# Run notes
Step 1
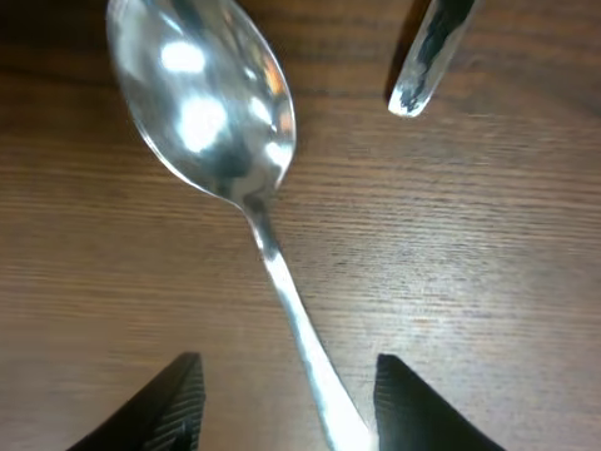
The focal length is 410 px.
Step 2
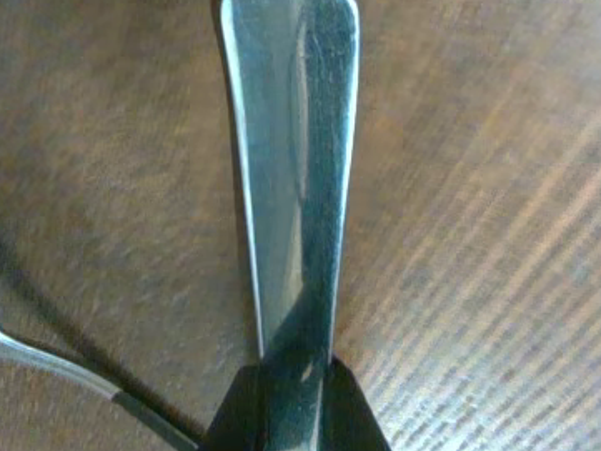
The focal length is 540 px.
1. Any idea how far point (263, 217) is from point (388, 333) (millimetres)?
29 mm.
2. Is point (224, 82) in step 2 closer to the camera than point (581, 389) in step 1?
Yes.
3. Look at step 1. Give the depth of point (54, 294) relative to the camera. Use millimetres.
141 mm.
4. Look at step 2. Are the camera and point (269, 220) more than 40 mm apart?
Yes.
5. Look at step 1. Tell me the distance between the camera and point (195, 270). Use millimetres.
139 mm.
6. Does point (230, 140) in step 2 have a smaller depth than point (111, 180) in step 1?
Yes.
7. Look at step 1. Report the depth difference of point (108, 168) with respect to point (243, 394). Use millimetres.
-43 mm.
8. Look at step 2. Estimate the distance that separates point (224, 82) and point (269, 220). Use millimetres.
22 mm.
